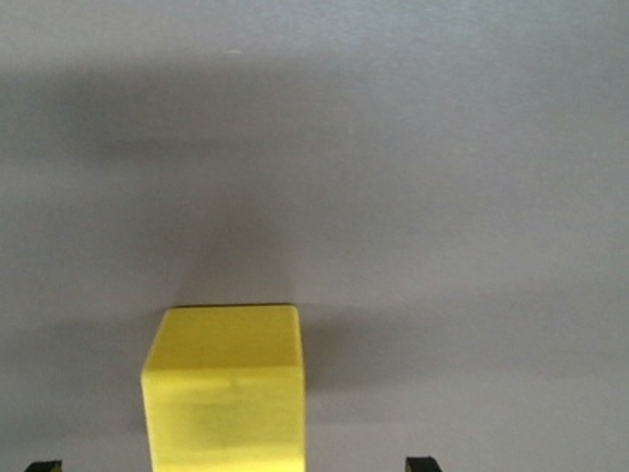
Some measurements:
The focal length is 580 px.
Would you say the spot at pixel (201, 393) or the spot at pixel (562, 95) is farther from the camera?

spot at pixel (562, 95)

the depth at the spot at pixel (78, 68)? I need it in metres. Round it. Digits only.

0.19

How far back from the lens is the spot at pixel (378, 218)? I need it in metres. Round it. Digits only.

0.21

Has the spot at pixel (222, 415) got more than 0.4m of space between it and the camera?

no

If I'm looking through this camera, how far away is the spot at pixel (228, 80)? I need it in metres. Round it. Digits only.

0.19

What's the depth to the spot at pixel (545, 228)? I need it in metres. Round it. Digits only.

0.22

The spot at pixel (222, 415) and the spot at pixel (562, 95): distance? I need it in metres. Round it. Digits only.

0.15

Distance, the spot at pixel (545, 228) to the spot at pixel (78, 68)? I need it in metres. Round it. Digits only.

0.17

